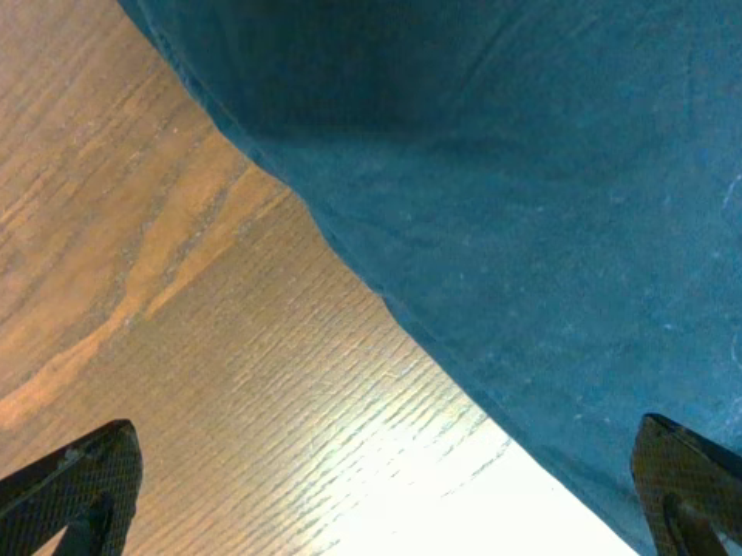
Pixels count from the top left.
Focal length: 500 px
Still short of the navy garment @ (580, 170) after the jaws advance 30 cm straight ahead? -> no
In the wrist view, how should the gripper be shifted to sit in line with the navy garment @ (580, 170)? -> right: 8.7 cm, up: 2.2 cm
